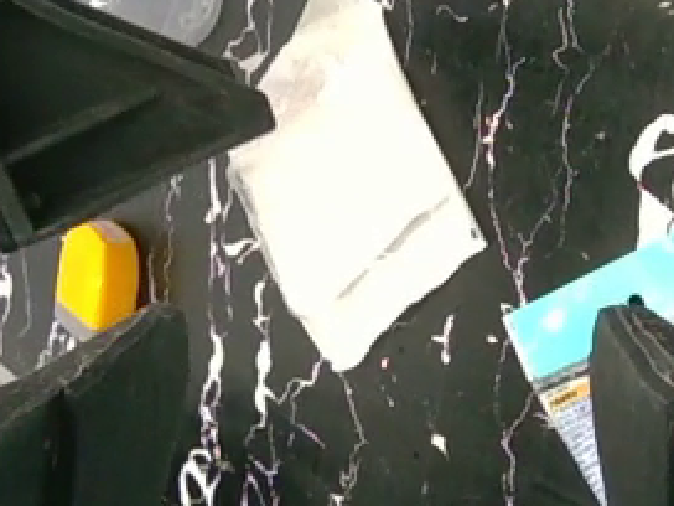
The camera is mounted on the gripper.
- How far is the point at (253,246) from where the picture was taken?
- 15.3 inches
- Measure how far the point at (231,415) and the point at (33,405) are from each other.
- 12.3 inches
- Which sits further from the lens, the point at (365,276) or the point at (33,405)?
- the point at (365,276)
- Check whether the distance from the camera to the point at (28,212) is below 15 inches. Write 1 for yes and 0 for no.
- 1
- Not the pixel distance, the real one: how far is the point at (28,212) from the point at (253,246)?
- 5.2 inches
